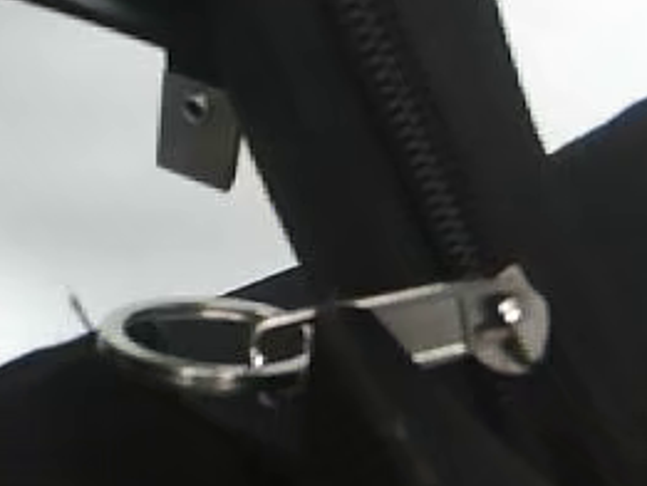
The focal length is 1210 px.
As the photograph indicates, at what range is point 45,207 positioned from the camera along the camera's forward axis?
1.052ft

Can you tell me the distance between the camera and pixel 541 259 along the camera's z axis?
0.429 feet

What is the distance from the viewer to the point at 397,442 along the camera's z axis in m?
0.095

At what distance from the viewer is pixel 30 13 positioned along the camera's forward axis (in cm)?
33.2

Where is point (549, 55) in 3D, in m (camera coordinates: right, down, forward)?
(0.066, -0.056, 0.370)

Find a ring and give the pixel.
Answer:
(147, 353)

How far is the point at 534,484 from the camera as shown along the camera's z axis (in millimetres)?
91

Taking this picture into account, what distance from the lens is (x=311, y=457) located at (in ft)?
0.405

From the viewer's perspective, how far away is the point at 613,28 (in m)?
0.377

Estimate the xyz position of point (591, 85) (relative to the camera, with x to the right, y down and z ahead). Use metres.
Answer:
(0.078, -0.047, 0.370)

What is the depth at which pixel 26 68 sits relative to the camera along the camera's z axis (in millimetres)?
328
